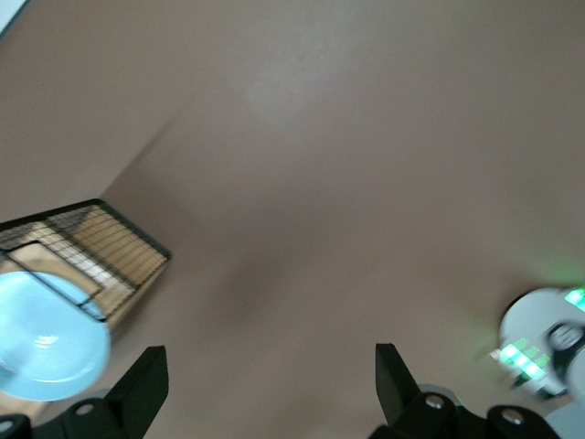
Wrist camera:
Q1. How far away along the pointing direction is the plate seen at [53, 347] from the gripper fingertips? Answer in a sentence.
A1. To be level with the plate seen at [53, 347], the gripper must still advance 287 mm.

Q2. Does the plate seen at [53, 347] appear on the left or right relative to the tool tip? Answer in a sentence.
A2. To line up with the plate seen at [53, 347], the gripper must shift left.

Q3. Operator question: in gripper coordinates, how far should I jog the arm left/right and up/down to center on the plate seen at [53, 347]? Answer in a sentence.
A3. To center the plate seen at [53, 347] on the tool axis, the gripper moves 305 mm to the left and 141 mm down.

